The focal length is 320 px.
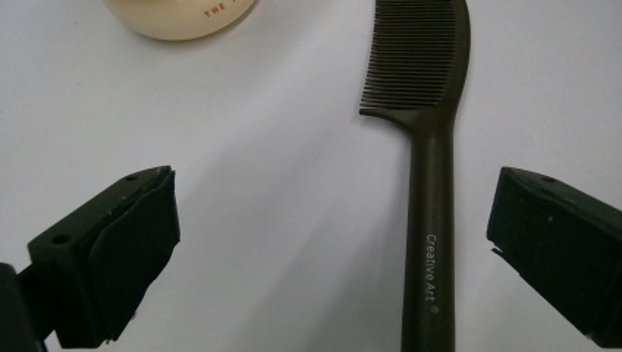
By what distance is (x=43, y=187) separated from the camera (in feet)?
0.542

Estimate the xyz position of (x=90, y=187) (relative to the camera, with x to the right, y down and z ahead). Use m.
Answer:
(-0.114, 0.006, 0.163)

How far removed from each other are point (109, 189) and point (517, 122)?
17.5cm

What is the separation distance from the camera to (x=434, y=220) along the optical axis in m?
0.129

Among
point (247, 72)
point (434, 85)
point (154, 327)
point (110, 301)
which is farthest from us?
point (247, 72)

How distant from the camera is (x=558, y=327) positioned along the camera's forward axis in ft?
0.417

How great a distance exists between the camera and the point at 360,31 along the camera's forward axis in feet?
0.606

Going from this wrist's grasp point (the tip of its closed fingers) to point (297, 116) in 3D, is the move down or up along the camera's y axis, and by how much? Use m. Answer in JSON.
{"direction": "up", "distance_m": 0.033}

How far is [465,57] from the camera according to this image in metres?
0.166

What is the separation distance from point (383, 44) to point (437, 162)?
75mm

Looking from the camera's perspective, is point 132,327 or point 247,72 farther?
point 247,72

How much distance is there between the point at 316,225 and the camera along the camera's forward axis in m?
0.148

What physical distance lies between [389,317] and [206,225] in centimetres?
9.2

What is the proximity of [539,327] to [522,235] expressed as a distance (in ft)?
0.266

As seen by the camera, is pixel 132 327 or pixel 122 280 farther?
pixel 132 327

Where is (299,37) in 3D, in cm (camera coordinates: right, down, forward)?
(-0.7, -8.1, 18.6)

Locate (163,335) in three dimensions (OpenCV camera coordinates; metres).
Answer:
(-0.064, 0.069, 0.137)

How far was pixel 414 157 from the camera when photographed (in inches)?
5.70

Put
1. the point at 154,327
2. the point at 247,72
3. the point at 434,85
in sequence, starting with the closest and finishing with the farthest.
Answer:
1. the point at 154,327
2. the point at 434,85
3. the point at 247,72

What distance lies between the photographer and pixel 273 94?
17.4 centimetres

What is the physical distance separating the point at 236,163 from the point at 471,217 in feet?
0.377

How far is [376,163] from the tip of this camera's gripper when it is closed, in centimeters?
5.1

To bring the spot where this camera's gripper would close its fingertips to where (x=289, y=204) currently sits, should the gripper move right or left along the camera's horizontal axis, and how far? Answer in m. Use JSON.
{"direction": "left", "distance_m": 0.020}

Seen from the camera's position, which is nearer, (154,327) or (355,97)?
(154,327)

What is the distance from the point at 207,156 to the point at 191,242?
0.145ft

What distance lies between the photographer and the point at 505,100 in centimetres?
16.3

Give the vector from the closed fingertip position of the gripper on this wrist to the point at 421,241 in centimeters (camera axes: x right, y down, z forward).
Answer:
(3.4, 2.4, 1.5)
